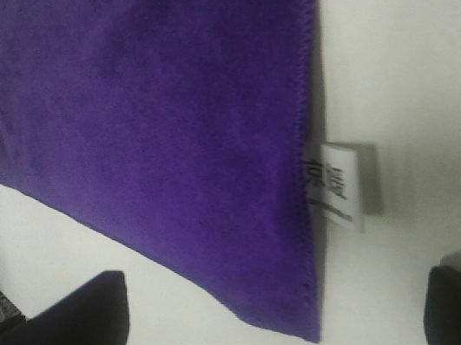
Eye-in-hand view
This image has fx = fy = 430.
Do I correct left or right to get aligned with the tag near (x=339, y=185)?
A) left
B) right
B
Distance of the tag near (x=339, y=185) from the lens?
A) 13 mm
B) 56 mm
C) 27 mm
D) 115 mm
D
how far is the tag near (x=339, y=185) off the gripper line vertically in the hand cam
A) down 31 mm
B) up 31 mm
B
